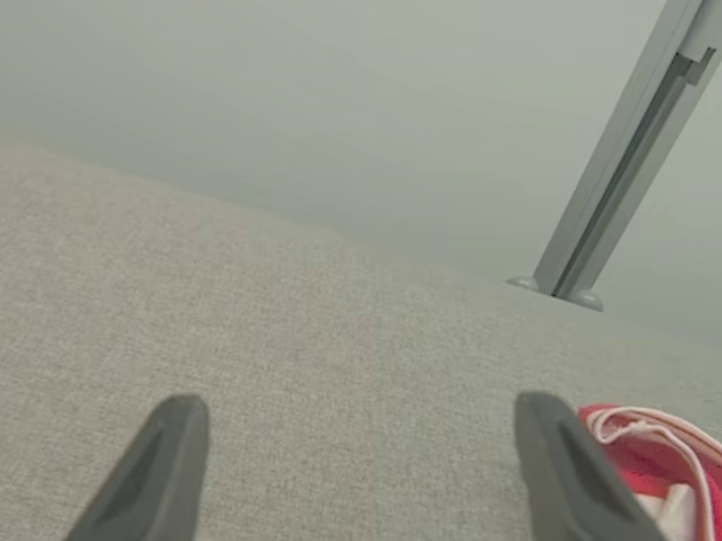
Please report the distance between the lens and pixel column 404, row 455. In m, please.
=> Approximately 0.286m.
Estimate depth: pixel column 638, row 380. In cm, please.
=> Approximately 40.1cm.
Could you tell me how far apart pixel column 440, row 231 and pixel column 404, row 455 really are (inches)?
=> Approximately 20.3in.
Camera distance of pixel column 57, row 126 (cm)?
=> Approximately 74.1cm.
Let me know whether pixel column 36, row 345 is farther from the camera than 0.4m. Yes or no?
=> No.
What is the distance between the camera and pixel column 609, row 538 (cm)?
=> Approximately 7.4cm.
